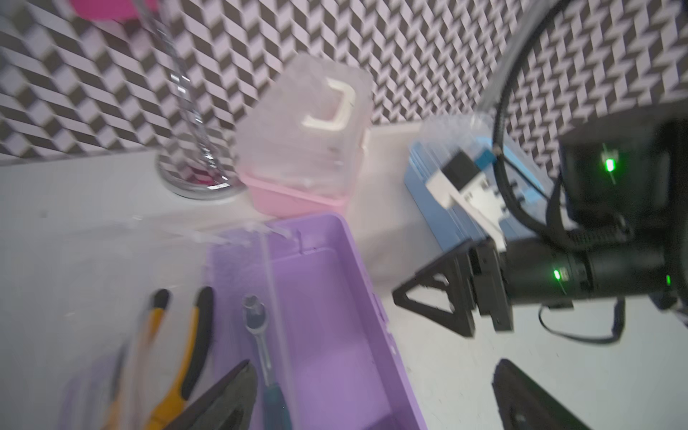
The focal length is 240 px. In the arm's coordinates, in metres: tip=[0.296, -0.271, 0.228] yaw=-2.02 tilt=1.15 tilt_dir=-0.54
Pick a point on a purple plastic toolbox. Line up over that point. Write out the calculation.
Purple plastic toolbox: at (340, 371)
Spot straight below the gripper: (320, 403)
Error right in the picture ≈ 0.021 m
Error up in the picture ≈ 0.029 m
Picture right, in the arm's axes = (cos(yaw), sin(yaw)) = (cos(-2.02), sin(-2.02)) = (-0.434, -0.901)
Picture up, in the arm's axes = (-sin(yaw), cos(yaw)) = (0.901, -0.434)
Move = error right × picture right + error up × picture up = 0.021 × (-0.434, -0.901) + 0.029 × (0.901, -0.434) = (0.017, -0.032) m
Goal = tip + move = (0.296, -0.271) + (0.017, -0.032) = (0.313, -0.303) m
Distance to move = √(0.017² + (-0.032)²) = 0.036 m
Already lined up (within 0.02 m)? 0.036 ≥ 0.02, so no
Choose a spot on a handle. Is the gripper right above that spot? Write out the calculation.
Handle: at (330, 126)
Spot straight below the gripper: (320, 403)
Error right in the picture ≈ -0.021 m, after correcting for the viewing angle (in raw pixels, the point is right of the landing spot)
Error up in the picture ≈ 0.275 m
Picture right, in the arm's axes = (cos(yaw), sin(yaw)) = (cos(-2.02), sin(-2.02)) = (-0.434, -0.901)
Picture up, in the arm's axes = (-sin(yaw), cos(yaw)) = (0.901, -0.434)
Move = error right × picture right + error up × picture up = -0.021 × (-0.434, -0.901) + 0.275 × (0.901, -0.434) = (0.257, -0.100) m
Goal = tip + move = (0.296, -0.271) + (0.257, -0.100) = (0.553, -0.371) m
Distance to move = √(0.257² + (-0.100)²) = 0.276 m
Lined up (within 0.02 m)? 0.276 ≥ 0.02, so no
